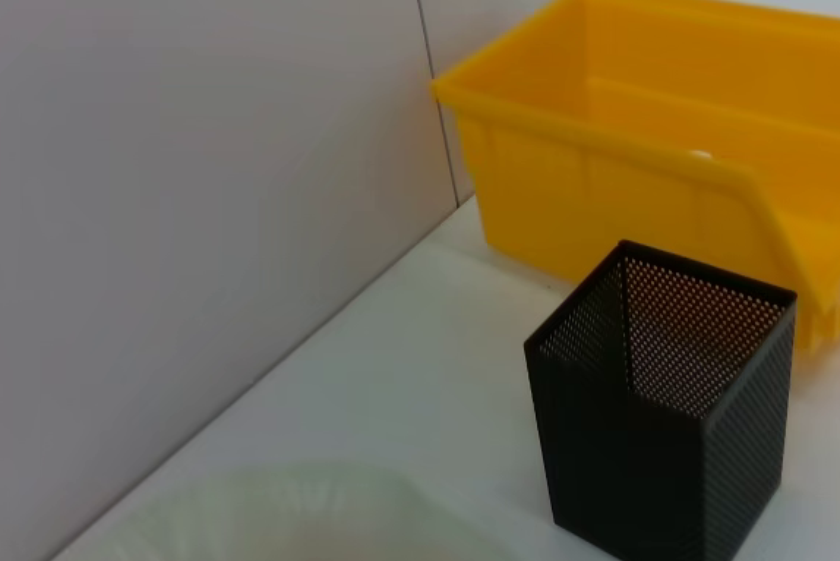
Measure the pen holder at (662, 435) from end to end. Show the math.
Physical span: about 12.6 cm
Edges: (609, 552), (699, 263)
Span in the image = sqrt((699 - 609)^2 + (552 - 263)^2) = 303 px
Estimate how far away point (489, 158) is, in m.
0.485
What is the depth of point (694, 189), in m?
0.393
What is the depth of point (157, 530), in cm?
36.7
